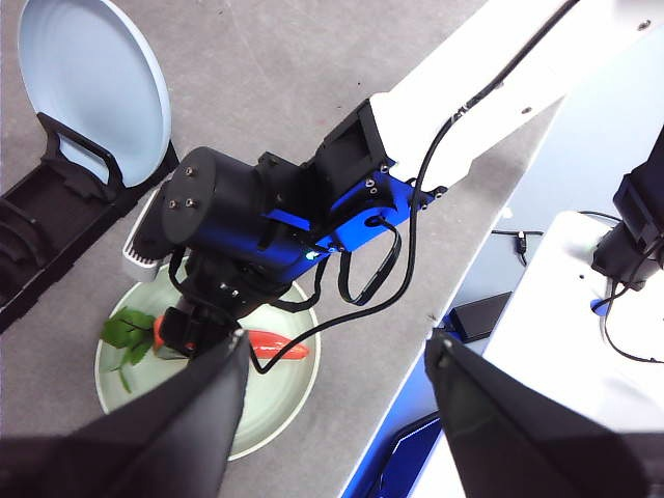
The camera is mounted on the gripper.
Query: What's the camera's distance to the point at (447, 102)?
Result: 25.8 centimeters.
Query: depth of the point at (406, 185)
Result: 28.4 centimeters.
Query: does the camera sit more than 100 centimeters from the point at (211, 127)
(Y/N)
Result: N.
Query: distance the point at (501, 210) and the point at (607, 275)
Result: 13.1 centimeters.
Query: Which one's further back, the point at (416, 307) or the point at (289, 148)?
Result: The point at (289, 148).
Query: Would you say the point at (501, 210) lies more than 100 centimeters from where the camera is? (Y/N)
Result: N.
Query: How far does the camera sit from the point at (607, 275)?
Result: 51.4 centimeters.
Query: Determine the distance from the point at (289, 148) to the point at (447, 102).
Result: 35.3 centimeters.
